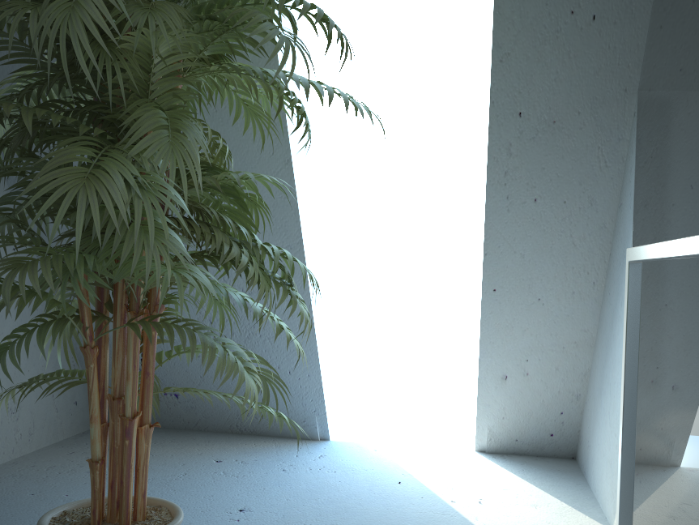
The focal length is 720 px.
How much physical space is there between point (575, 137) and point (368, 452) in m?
1.63

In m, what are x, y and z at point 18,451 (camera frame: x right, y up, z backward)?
(-1.31, -0.75, -2.87)

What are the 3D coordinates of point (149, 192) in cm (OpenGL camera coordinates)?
(-31, 11, -113)

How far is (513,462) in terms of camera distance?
304 centimetres

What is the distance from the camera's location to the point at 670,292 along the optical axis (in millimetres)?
1678

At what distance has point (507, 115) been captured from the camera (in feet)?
7.40

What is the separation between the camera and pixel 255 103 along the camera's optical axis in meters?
1.96

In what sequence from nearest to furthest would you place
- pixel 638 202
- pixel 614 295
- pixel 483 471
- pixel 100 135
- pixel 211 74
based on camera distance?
1. pixel 100 135
2. pixel 211 74
3. pixel 638 202
4. pixel 614 295
5. pixel 483 471

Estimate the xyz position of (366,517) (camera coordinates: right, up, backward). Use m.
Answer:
(0.05, -0.82, -2.30)

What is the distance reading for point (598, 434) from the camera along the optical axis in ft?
8.39

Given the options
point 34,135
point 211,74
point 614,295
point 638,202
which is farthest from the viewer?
point 614,295

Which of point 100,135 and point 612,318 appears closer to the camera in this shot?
point 100,135

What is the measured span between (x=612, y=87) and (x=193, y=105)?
1234 mm

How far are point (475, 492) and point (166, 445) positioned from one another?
53.9 inches

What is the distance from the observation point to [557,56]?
212 cm

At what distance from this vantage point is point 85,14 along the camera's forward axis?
1.02m

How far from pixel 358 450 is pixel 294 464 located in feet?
1.23

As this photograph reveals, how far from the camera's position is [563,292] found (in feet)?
8.58

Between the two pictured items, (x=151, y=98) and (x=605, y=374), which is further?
(x=605, y=374)

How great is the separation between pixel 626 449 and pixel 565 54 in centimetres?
117

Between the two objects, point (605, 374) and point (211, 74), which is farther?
point (605, 374)

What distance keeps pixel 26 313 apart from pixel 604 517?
90.2 inches

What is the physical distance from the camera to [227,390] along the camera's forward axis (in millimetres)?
3234
